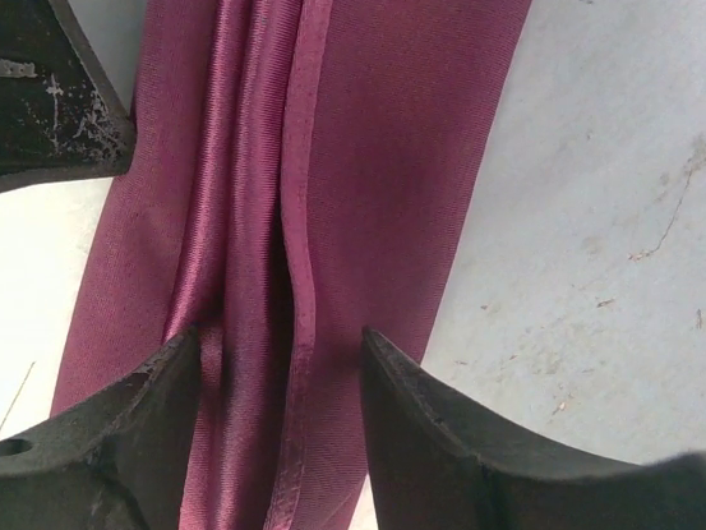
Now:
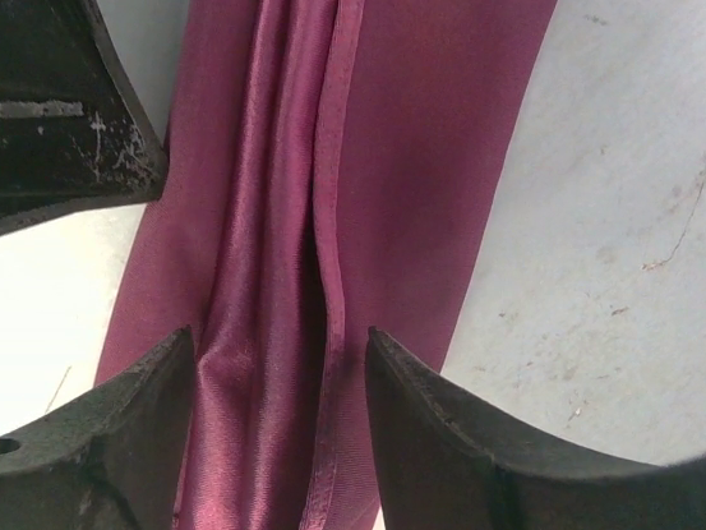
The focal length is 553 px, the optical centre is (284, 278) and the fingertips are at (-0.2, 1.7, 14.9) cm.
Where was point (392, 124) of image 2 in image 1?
[367, 107]
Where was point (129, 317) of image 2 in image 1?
[93, 309]
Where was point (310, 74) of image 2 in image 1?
[278, 54]
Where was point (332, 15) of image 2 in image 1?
out of view
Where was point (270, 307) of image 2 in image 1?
[237, 298]
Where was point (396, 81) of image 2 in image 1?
[370, 63]
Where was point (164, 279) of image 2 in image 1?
[128, 269]
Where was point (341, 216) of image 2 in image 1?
[311, 206]
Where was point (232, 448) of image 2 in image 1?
[201, 447]
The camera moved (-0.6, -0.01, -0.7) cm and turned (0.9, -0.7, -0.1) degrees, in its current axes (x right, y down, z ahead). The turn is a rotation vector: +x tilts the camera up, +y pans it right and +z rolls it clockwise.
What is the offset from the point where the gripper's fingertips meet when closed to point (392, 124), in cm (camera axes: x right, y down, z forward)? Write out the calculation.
Match in image 1: (367, 107)
Lens distortion: small
With the camera's turn undone = (367, 107) rotated by (-0.9, 0.7, 0.1) degrees = (374, 116)
Disparity in x = 374 − 392 = -18 px
Pixels from centre = 374 − 284 = 90 px
Depth = (focal length × move right − pixels from centre × move ahead) ÷ disparity = (553 × (-0.6) − 90 × (-0.7)) ÷ (-18) = (-331.8 − (-63)) ÷ (-18) = -268.8 ÷ (-18) = 14.9 cm
Right of the camera = (x − centre x) × depth ÷ focal length = (392 − 284) × 14.9 ÷ 553 = 2.9 cm
Down from the camera = (y − centre y) × depth ÷ focal length = (124 − 278) × 14.9 ÷ 553 = -4.1 cm
From the fingertips = (right, down, depth) − fingertips = (2.9, -4.1, 14.9) − (-0.2, 1.7, 14.9) = (3.1, -5.8, 0.0) cm
Is that point where the fingertips would close? no
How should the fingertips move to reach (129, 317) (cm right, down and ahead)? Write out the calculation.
Match in image 1: (93, 309)
Lens distortion: small
With the camera's turn undone = (93, 309) rotated by (-0.9, 0.7, 0.1) degrees = (100, 317)
Disparity in x = 100 − 129 = -29 px
Pixels from centre = 100 − 284 = -184 px
Depth = (focal length × move right − pixels from centre × move ahead) ÷ disparity = (553 × (-0.6) − (-184) × (-0.7)) ÷ (-29) = (-331.8 − 128.8) ÷ (-29) = -460.6 ÷ (-29) = 15.9 cm
Right of the camera = (x − centre x) × depth ÷ focal length = (129 − 284) × 15.9 ÷ 553 = -4.5 cm
Down from the camera = (y − centre y) × depth ÷ focal length = (317 − 278) × 15.9 ÷ 553 = 1.1 cm
From the fingertips = (right, down, depth) − fingertips = (-4.5, 1.1, 15.9) − (-0.2, 1.7, 14.9) = (-4.3, -0.6, 1.0) cm
Is that point where the fingertips would close? maybe
